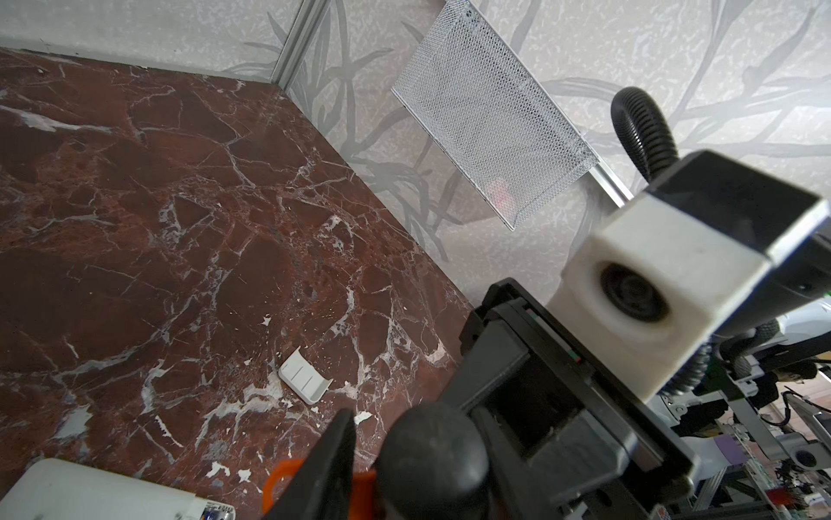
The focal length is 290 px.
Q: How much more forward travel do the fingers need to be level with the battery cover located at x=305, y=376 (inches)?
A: About 7.2 in.
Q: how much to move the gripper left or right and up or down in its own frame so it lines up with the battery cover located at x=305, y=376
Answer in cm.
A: 12.1 cm to the left, 17.5 cm down.
